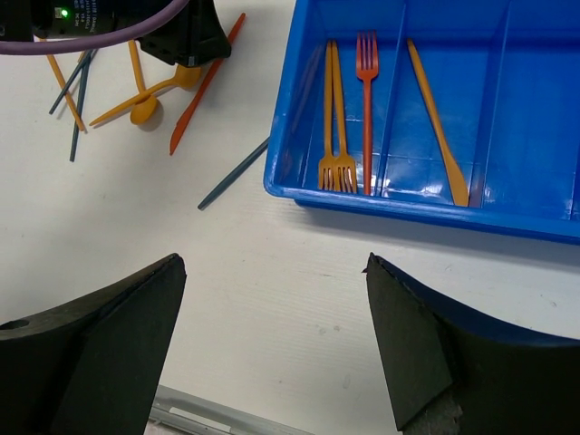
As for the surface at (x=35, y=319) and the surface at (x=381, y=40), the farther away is the surface at (x=381, y=40).
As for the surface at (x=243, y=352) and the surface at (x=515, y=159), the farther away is the surface at (x=243, y=352).
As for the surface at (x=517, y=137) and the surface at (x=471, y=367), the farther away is the surface at (x=517, y=137).
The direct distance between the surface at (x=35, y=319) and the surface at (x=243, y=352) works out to 31.9 centimetres.
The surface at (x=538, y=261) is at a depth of 30.9 centimetres.
